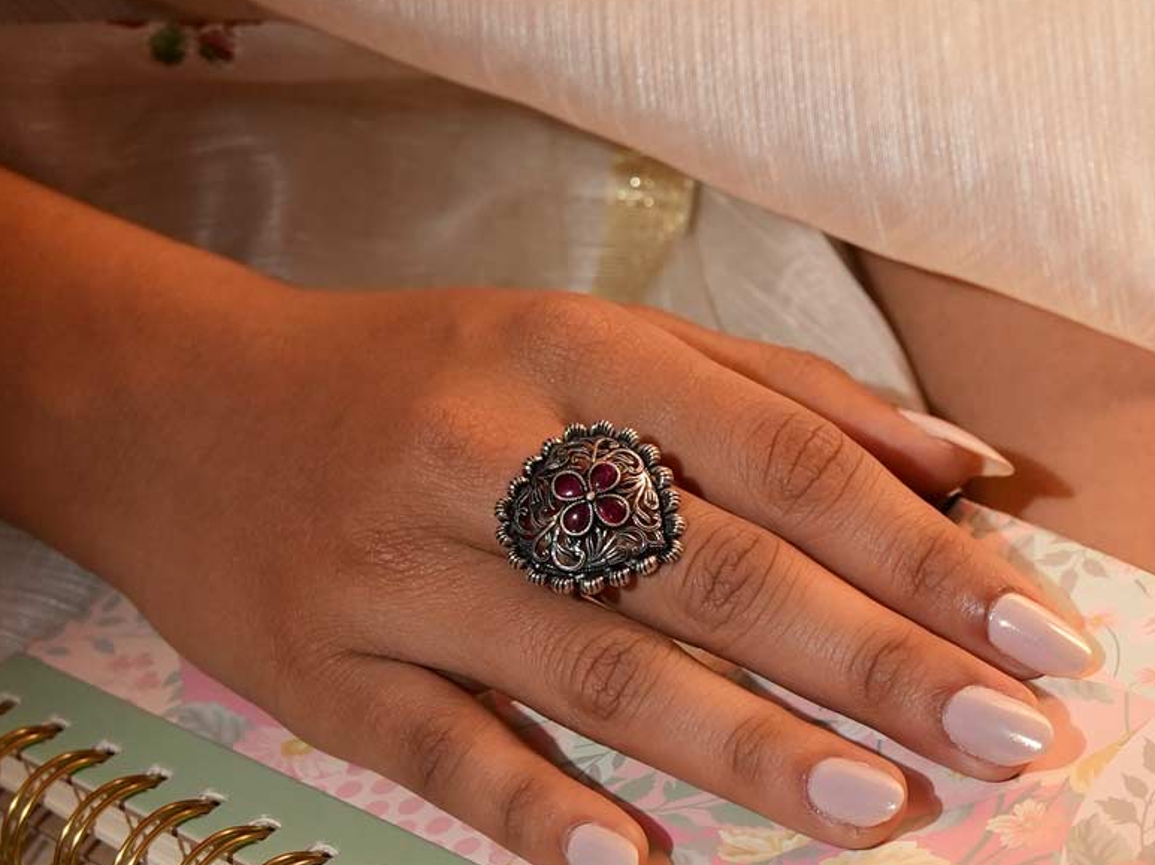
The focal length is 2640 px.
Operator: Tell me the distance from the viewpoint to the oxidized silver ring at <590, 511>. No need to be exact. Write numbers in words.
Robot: Four hundred six millimetres
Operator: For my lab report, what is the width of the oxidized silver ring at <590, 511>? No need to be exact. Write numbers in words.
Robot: Twenty-eight millimetres
